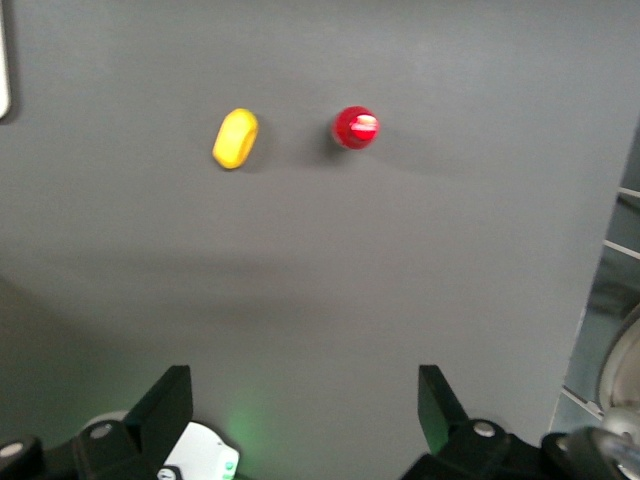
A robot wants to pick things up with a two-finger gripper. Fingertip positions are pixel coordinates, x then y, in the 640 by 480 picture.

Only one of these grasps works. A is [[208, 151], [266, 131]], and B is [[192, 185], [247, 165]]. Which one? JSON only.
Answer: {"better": "A", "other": "slips"}

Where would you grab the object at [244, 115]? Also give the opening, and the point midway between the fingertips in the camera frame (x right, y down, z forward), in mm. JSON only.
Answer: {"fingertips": [[216, 128], [258, 148]], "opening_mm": 63, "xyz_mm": [-122, -142, 539]}

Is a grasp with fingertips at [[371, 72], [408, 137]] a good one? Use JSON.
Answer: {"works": false, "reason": "misses"}

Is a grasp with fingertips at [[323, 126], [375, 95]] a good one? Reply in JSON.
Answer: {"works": false, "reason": "slips"}

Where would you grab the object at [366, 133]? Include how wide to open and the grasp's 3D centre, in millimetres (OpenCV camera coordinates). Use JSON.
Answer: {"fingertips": [[352, 104], [357, 152]], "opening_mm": 49, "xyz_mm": [32, -119, 411]}

